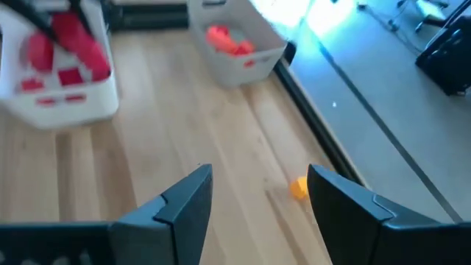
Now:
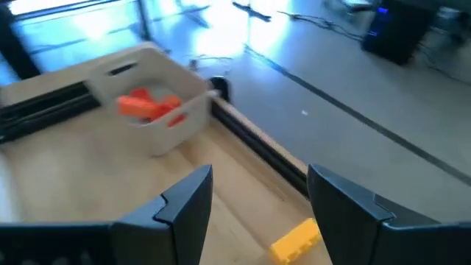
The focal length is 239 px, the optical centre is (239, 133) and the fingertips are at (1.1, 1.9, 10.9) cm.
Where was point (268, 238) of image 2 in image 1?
[292, 174]
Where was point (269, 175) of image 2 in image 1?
[305, 131]
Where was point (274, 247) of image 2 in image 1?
[298, 180]
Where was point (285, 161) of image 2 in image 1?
[322, 126]
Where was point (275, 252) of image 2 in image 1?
[298, 184]
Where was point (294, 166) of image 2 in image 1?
[329, 132]
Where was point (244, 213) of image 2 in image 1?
[279, 152]
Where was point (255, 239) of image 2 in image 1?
[282, 171]
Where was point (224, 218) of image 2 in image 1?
[264, 150]
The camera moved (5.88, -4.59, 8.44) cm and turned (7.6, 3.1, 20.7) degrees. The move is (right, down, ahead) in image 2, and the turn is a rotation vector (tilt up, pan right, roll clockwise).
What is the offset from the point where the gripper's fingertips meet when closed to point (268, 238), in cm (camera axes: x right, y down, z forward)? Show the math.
In image 1: (292, 174)
Lens distortion: small
Corrected for the turn = (292, 174) rotated by (-7.6, -3.1, -20.7) degrees = (297, 186)
Disparity in y = 186 − 238 = -52 px
Pixels from centre = 186 − 133 = 53 px
Depth = (focal length × move down − pixels from centre × move ahead) / disparity = (239 × (-4.59) − 53 × 8.44) / (-52) = (-1097.01 − 447.32) / (-52) = -1544.33 / (-52) = 29.7 cm
Right of the camera = (x − centre x) × depth / focal length = (268 − 239) × 29.7 / 239 = 3.6 cm
Down from the camera = (y − centre y) × depth / focal length = (238 − 133) × 29.7 / 239 = 13.0 cm
From the fingertips = (right, down, depth) − fingertips = (3.6, 13.0, 29.7) − (1.1, 1.9, 10.9) = (2.5, 11.1, 18.8) cm
Between the fingers? no
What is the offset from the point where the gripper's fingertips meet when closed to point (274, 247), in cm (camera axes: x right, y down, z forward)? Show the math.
In image 1: (298, 180)
Lens distortion: small
Corrected for the turn = (298, 180) rotated by (-7.6, -3.1, -20.7) degrees = (305, 190)
Disparity in y = 190 − 247 = -57 px
Pixels from centre = 190 − 133 = 57 px
Depth = (focal length × move down − pixels from centre × move ahead) / disparity = (239 × (-4.59) − 57 × 8.44) / (-57) = (-1097.01 − 481.08) / (-57) = -1578.09 / (-57) = 27.7 cm
Right of the camera ≈ 4.0 cm
Down from the camera ≈ 13.4 cm
From the fingertips = (right, down, depth) − fingertips = (4.0, 13.4, 27.7) − (1.1, 1.9, 10.9) = (2.9, 11.5, 16.8) cm
Between the fingers? no
